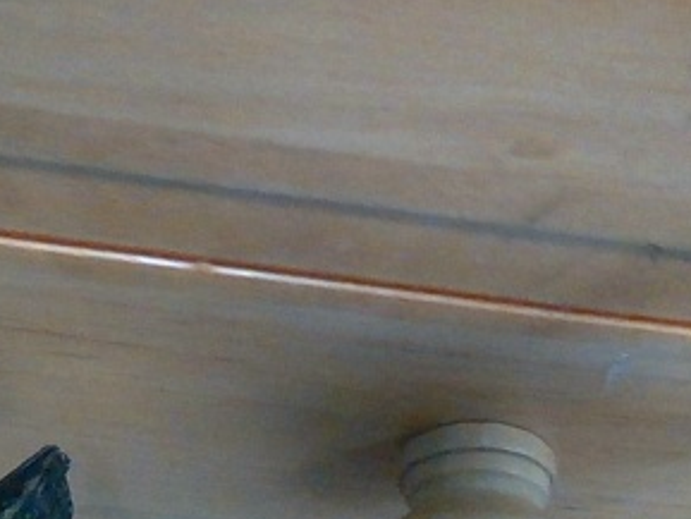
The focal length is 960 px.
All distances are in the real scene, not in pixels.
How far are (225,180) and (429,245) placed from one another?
0.018 m

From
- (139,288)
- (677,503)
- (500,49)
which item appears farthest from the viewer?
(677,503)

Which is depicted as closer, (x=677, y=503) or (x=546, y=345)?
(x=546, y=345)

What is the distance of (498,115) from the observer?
6.8 cm

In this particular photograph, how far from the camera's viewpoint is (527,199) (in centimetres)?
7.5

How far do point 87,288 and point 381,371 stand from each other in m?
0.029

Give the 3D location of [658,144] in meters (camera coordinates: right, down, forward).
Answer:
(0.023, -0.008, 0.070)

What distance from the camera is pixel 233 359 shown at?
94mm

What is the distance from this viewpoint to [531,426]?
102mm

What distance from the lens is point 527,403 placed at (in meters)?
0.098

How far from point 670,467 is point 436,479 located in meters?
0.029

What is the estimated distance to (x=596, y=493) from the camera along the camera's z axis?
0.373 ft

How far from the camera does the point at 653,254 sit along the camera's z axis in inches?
3.11

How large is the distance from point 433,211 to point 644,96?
0.061 feet

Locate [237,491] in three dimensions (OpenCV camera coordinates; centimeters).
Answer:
(-1.3, 2.9, 11.8)

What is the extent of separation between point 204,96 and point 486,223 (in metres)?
0.025

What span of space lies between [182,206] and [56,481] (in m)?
0.031

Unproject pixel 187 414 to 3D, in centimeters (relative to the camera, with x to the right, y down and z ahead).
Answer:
(-1.7, 1.7, 10.3)

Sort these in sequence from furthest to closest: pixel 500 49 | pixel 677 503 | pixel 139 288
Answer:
pixel 677 503, pixel 139 288, pixel 500 49

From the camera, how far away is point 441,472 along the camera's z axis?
0.326 ft

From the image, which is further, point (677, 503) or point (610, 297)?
point (677, 503)

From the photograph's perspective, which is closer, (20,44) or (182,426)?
(20,44)

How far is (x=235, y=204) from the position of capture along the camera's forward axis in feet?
0.252
